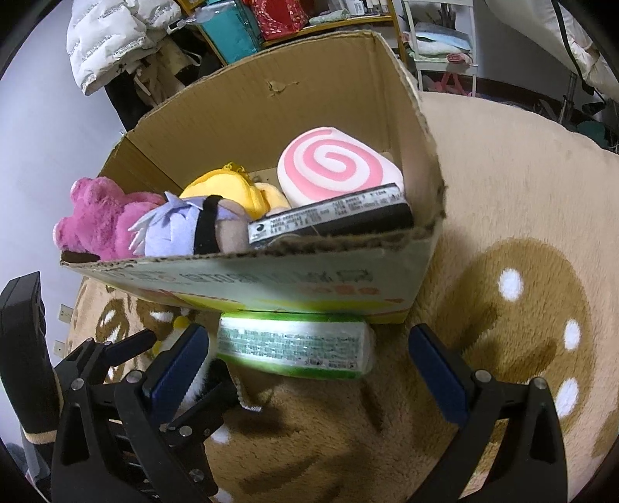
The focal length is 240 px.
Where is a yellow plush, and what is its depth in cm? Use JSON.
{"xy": [236, 190], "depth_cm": 15.8}
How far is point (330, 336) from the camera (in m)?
0.10
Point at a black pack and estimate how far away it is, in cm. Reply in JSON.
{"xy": [332, 220], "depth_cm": 8.7}
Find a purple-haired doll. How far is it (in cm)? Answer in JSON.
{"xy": [174, 228], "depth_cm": 9.7}
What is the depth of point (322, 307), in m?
0.09
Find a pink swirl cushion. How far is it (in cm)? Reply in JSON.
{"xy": [332, 166], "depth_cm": 12.0}
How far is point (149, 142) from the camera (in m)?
0.18
